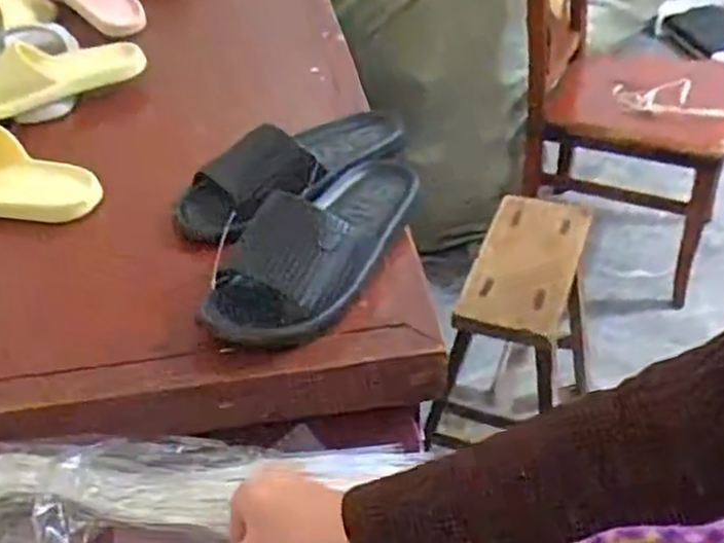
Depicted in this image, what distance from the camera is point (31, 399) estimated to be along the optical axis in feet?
1.908

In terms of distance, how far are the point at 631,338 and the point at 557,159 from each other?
50.2 centimetres

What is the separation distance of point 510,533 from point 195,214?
44.5 cm

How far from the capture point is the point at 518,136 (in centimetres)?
184.2

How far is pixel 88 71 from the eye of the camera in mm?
934

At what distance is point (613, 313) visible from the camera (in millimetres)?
1792

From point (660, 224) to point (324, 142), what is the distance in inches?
58.23

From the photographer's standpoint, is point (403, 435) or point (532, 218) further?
point (532, 218)

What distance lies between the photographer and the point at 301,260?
632mm

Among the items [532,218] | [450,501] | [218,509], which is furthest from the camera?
[532,218]

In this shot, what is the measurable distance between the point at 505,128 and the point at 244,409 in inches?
53.34

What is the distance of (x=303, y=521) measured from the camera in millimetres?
486

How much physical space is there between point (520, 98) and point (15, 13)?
1.106 metres

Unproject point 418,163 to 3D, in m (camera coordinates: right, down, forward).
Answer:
(0.131, -0.255, 1.742)

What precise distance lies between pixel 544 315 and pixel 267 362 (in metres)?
0.700

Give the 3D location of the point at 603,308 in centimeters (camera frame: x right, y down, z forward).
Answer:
(57.7, 8.8, 180.9)

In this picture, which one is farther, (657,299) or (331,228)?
(657,299)

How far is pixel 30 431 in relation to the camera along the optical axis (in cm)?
58.0

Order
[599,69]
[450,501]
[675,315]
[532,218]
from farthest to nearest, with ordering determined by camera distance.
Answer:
[599,69] > [675,315] > [532,218] > [450,501]

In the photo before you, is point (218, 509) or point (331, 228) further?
point (331, 228)

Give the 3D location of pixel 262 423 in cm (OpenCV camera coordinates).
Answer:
(-8.4, 12.9, 62.1)

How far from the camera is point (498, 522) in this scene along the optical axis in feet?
1.346

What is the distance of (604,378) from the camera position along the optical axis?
1.701 meters
